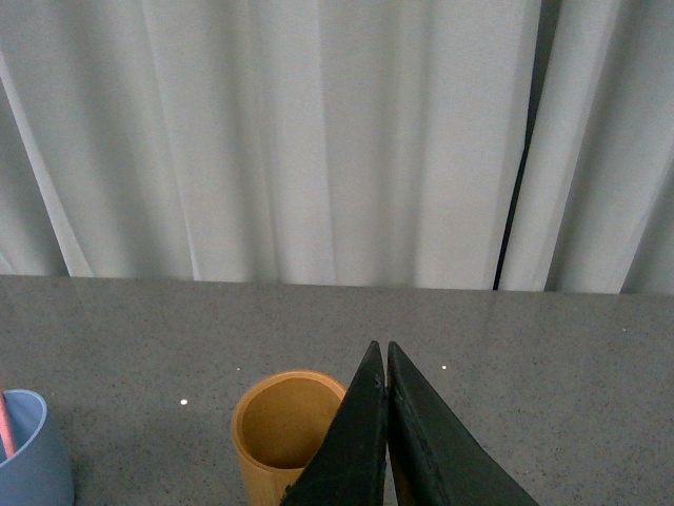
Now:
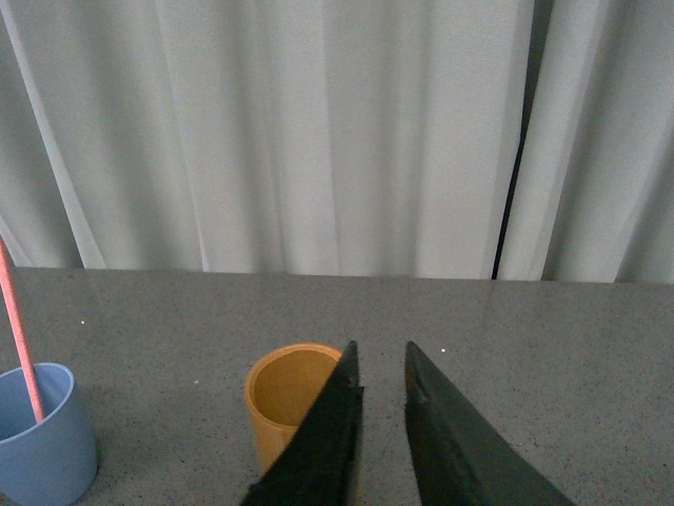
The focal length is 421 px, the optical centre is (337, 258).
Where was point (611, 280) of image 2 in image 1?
[616, 292]
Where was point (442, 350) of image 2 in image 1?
[443, 367]
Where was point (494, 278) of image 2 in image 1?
[496, 289]
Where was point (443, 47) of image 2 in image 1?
[446, 49]
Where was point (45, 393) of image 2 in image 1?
[17, 421]
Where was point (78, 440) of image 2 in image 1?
[51, 474]
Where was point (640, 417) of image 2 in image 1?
[653, 442]
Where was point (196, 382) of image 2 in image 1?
[184, 402]
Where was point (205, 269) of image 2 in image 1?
[196, 277]
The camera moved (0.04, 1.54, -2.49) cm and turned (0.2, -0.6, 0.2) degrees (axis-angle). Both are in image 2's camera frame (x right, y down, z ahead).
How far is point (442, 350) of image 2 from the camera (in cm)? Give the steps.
Same point in image 1: (443, 367)
Lens distortion: small
Corrected for the turn = (443, 367) rotated by (-0.2, 0.6, -0.2) degrees = (448, 368)
Shift in y = 368 - 350 = 18 px
Pixels from centre = 368 - 258 = 110 px
Depth = (focal length * move down - pixels from centre * move ahead) / shift = (421 * 1.54 - 110 * (-2.49)) / 18 = (648.34 - (-273.9)) / 18 = 922.24 / 18 = 51.2 cm
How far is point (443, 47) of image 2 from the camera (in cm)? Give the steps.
Same point in image 1: (446, 49)
Lens distortion: small
Corrected for the turn = (446, 49) rotated by (-0.2, 0.6, -0.2) degrees = (450, 50)
Shift in x = 450 - 443 = 7 px, too small to triangulate
Depth by eye ≈ 48.4 cm
